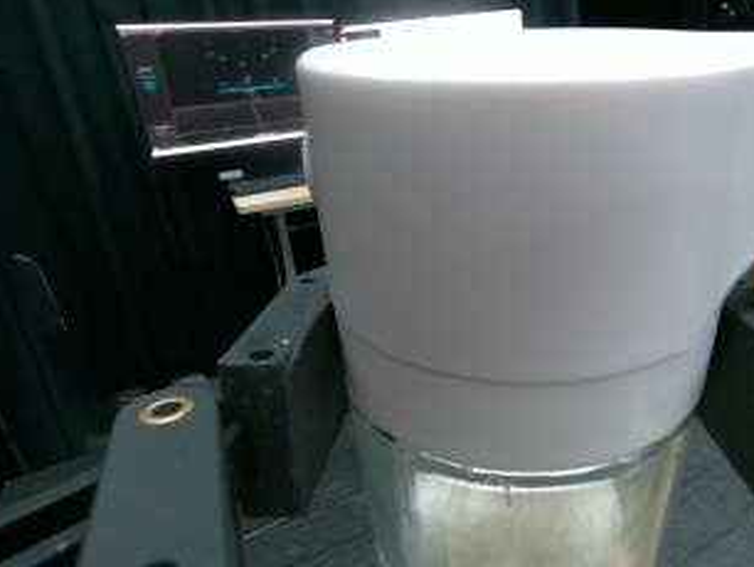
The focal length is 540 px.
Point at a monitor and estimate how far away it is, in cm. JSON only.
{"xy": [213, 67], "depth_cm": 150.6}
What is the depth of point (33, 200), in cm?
139.8
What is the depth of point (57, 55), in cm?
155.4
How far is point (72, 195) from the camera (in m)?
1.63
